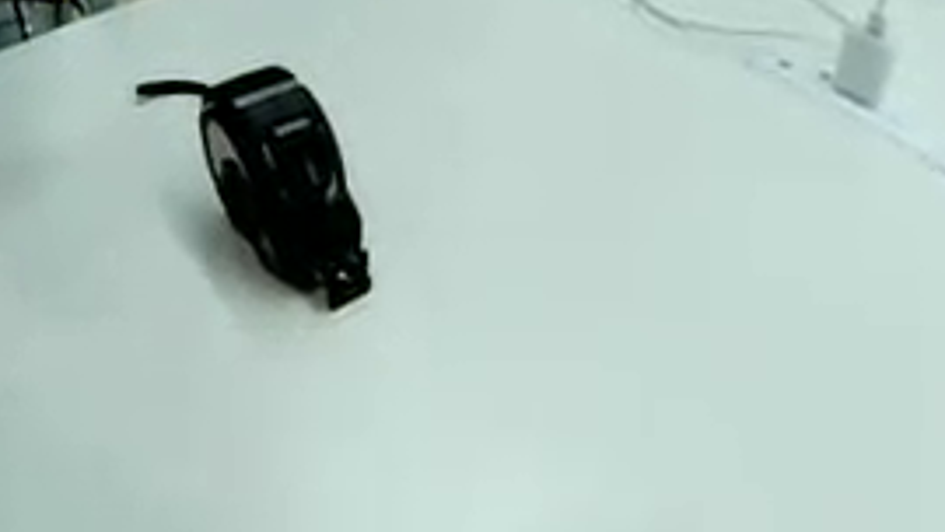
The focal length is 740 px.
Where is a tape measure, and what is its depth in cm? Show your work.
Location: (278, 176)
Edge pixels: (215, 84), (368, 289)
Apparent size = sqrt((368 - 215)**2 + (289 - 84)**2) = 256 px
Physical size ~ 11.7 cm
Distance from the camera = focal length * physical size / apparent size = 740 * 11.7 / 256 = 33.8 cm
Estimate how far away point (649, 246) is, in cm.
34.1
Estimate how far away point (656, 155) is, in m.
0.398
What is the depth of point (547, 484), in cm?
24.7
